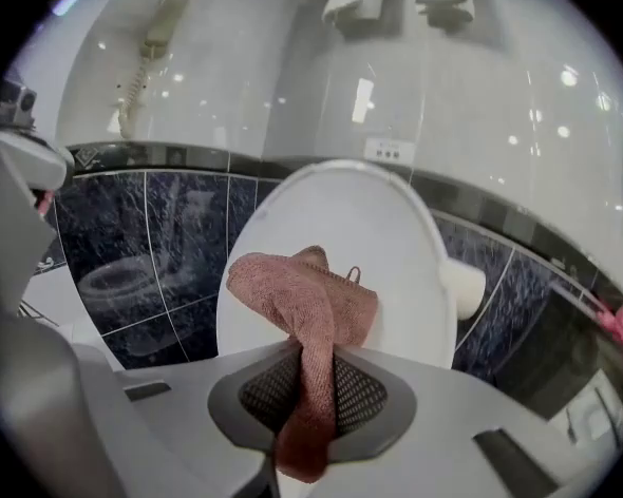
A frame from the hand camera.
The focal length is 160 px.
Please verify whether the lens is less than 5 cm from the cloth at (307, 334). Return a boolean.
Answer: False
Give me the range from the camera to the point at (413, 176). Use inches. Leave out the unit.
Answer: 9.9
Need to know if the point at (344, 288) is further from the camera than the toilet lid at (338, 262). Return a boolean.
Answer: False
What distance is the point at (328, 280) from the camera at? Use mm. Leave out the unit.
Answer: 117
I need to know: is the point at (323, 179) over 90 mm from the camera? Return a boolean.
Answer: True
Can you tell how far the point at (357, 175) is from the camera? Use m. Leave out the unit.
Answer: 0.146
